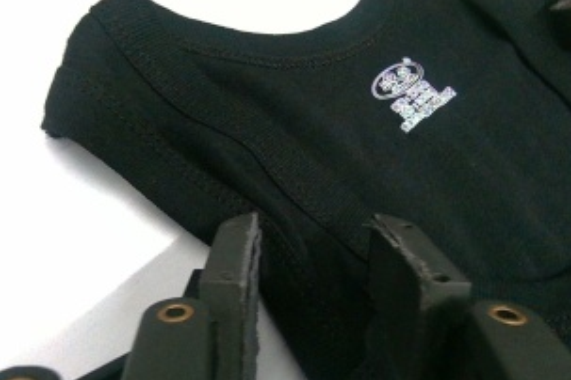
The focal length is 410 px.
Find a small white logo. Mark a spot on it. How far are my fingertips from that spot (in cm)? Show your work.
Where the fingertips would meet: at (313, 249), depth ≈ 11.4 cm
Small white logo: at (400, 83), depth ≈ 14.6 cm
Ahead = object depth − fingertip depth = 14.6 − 11.4 = 3.2 cm
Right of the fingertips ≈ 3.4 cm
Down from the fingertips ≈ -5.7 cm
Straight-line distance = √(ahead² + right² + down²) = √(3.2² + 3.4² + (-5.7)²) = 7.4 cm
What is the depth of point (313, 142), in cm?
12.6
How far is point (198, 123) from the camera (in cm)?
10.4
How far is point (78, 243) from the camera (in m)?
0.109
